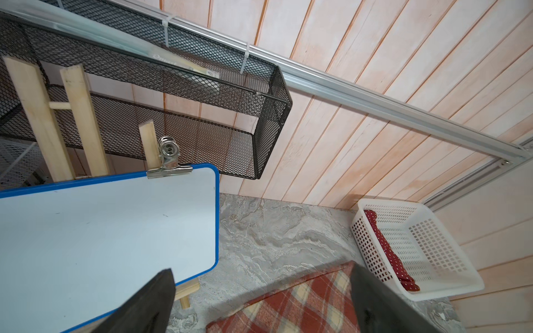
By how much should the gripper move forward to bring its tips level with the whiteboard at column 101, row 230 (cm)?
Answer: About 10.5 cm, forward only.
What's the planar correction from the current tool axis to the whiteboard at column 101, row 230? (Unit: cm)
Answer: It's 19.0 cm to the left and 7.1 cm down in the gripper's frame.
